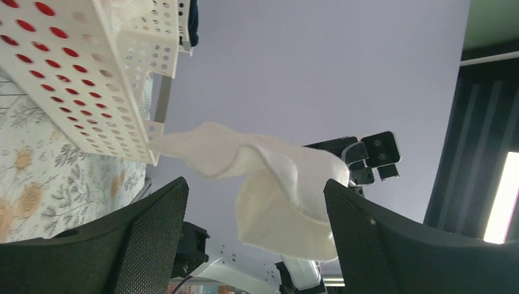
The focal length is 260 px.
Centering the tool tip on the white perforated basket seen at column 80, row 64 calls for a sideways translation of 4 in to the left.
From where the picture was taken, the white perforated basket seen at column 80, row 64 is about 6 in away.
